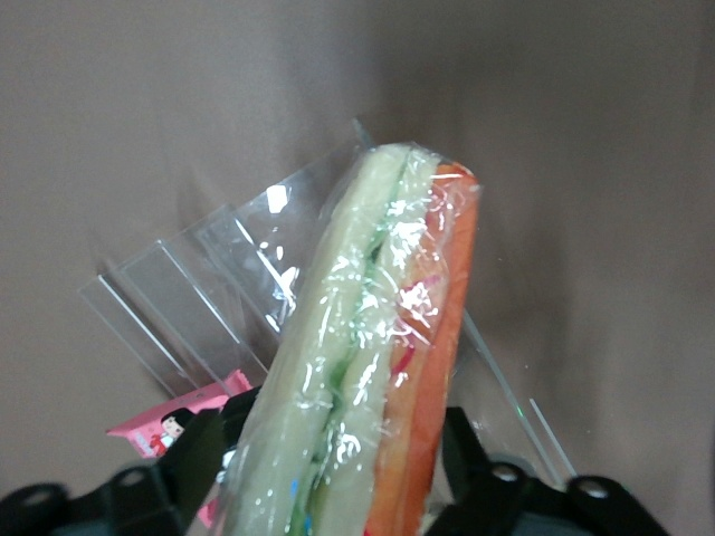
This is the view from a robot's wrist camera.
Estimate the camera's range to the surface at <625, 375>. Reply in plain English.
The image puts the surface at <625, 375> at a depth of 38.6 centimeters.
Estimate depth: the surface at <84, 509>. Reply in plain English.
Relative to the camera, the surface at <84, 509> sits at a depth of 9.6 centimeters.
What distance is the surface at <254, 88> from the camera at? Reply in plain English.
The distance between the lens and the surface at <254, 88> is 29.3 centimeters.
camera to the surface at <561, 413> distance pls
Reply in plain English.
The surface at <561, 413> appears at a camera distance of 40.1 centimeters.
If I'm looking through this camera, how far away is the surface at <151, 202>? Reply in plain English.
Measured from the camera, the surface at <151, 202> is 32.1 centimeters away.
Distance of the surface at <153, 340> from the lens? Reply in plain English.
In this image, the depth of the surface at <153, 340> is roughly 36.5 centimeters.
